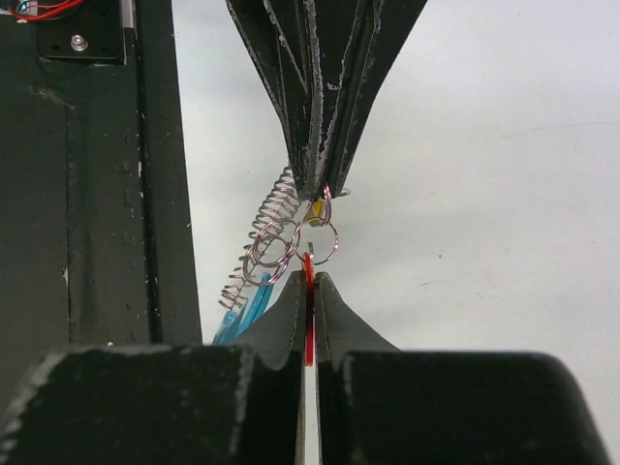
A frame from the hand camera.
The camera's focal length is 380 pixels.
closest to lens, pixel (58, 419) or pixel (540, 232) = Pixel (58, 419).
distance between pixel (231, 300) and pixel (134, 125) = 18 cm.
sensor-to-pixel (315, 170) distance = 13 cm.
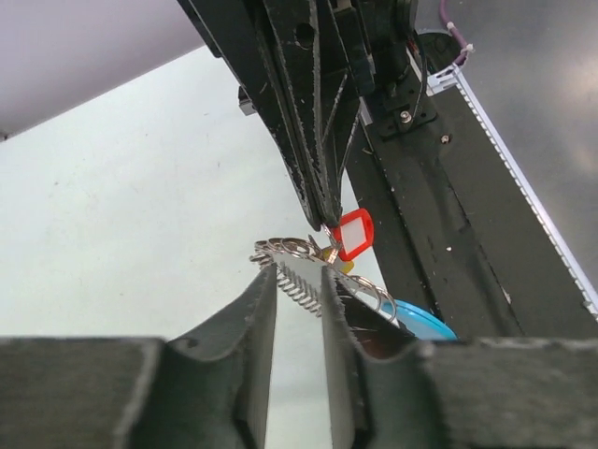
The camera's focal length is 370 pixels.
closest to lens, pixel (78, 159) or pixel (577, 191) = Pixel (577, 191).
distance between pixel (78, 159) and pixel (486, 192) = 63 cm.
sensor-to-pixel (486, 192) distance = 37 cm.
